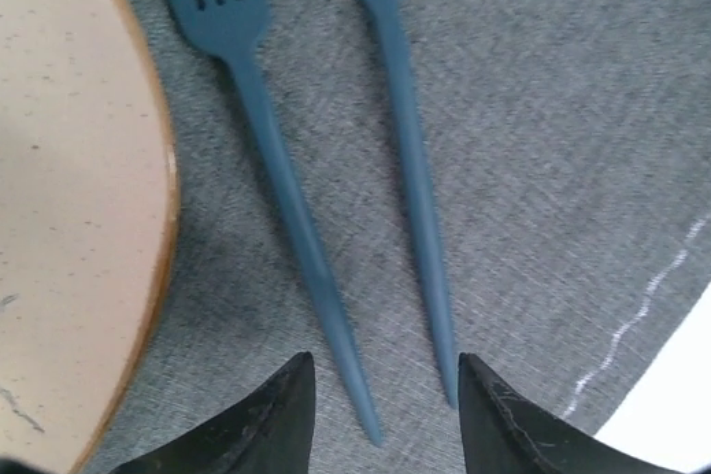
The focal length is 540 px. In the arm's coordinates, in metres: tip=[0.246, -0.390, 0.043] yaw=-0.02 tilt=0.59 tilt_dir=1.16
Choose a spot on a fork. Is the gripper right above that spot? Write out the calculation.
Fork: pixel (219, 8)
Spot straight below the gripper: (365, 331)
Gap right in the picture ≈ -0.035 m
Gap up in the picture ≈ 0.092 m
Picture right, in the arm's axes = (cos(yaw), sin(yaw)) = (cos(-0.02), sin(-0.02)) = (1.000, -0.020)
Picture up, in the arm's axes = (-sin(yaw), cos(yaw)) = (0.020, 1.000)
Move = gap right * picture right + gap up * picture up = -0.035 * (1.000, -0.020) + 0.092 * (0.020, 1.000) = (-0.033, 0.093) m
Target = tip + move = (0.246, -0.390) + (-0.033, 0.093) = (0.213, -0.297) m
Distance to move = sqrt((-0.033)^2 + 0.093^2) = 0.099 m
Lined up (within 0.02 m)? 0.099 >= 0.02, so no
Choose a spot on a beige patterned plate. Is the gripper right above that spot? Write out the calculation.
Beige patterned plate: pixel (65, 197)
Spot straight below the gripper: (365, 331)
Gap right in the picture ≈ -0.075 m
Gap up in the picture ≈ 0.049 m
Picture right, in the arm's axes = (cos(yaw), sin(yaw)) = (cos(-0.02), sin(-0.02)) = (1.000, -0.020)
Picture up, in the arm's axes = (-sin(yaw), cos(yaw)) = (0.020, 1.000)
Move = gap right * picture right + gap up * picture up = -0.075 * (1.000, -0.020) + 0.049 * (0.020, 1.000) = (-0.074, 0.051) m
Target = tip + move = (0.246, -0.390) + (-0.074, 0.051) = (0.172, -0.339) m
Distance to move = sqrt((-0.074)^2 + 0.051^2) = 0.090 m
Lined up (within 0.02 m)? 0.090 >= 0.02, so no
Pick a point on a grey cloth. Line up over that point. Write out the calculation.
Grey cloth: pixel (597, 102)
Spot straight below the gripper: (365, 331)
Gap right in the picture ≈ 0.077 m
Gap up in the picture ≈ 0.070 m
Picture right, in the arm's axes = (cos(yaw), sin(yaw)) = (cos(-0.02), sin(-0.02)) = (1.000, -0.020)
Picture up, in the arm's axes = (-sin(yaw), cos(yaw)) = (0.020, 1.000)
Move = gap right * picture right + gap up * picture up = 0.077 * (1.000, -0.020) + 0.070 * (0.020, 1.000) = (0.078, 0.068) m
Target = tip + move = (0.246, -0.390) + (0.078, 0.068) = (0.324, -0.322) m
Distance to move = sqrt(0.078^2 + 0.068^2) = 0.103 m
Lined up already (within 0.02 m)? 0.103 >= 0.02, so no
